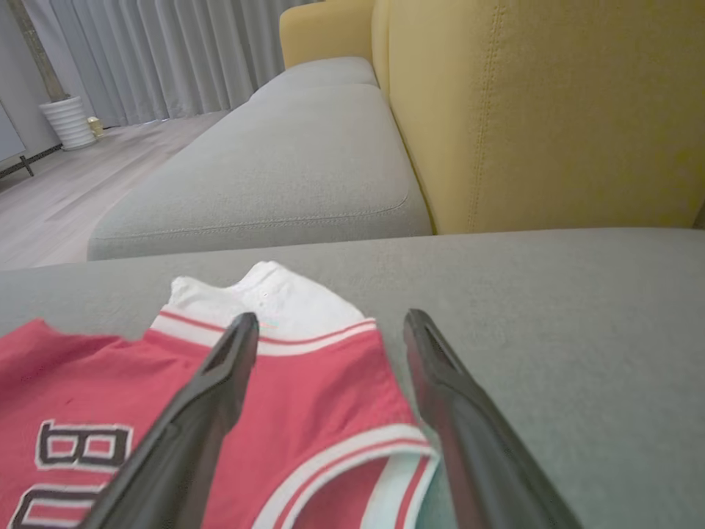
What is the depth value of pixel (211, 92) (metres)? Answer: 3.434 m
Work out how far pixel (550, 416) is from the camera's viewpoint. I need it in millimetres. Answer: 183 mm
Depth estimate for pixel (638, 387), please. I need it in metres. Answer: 0.195 m
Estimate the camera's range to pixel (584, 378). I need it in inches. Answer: 7.9 in
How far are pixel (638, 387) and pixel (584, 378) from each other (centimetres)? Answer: 2.6 cm
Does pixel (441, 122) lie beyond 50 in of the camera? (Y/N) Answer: N
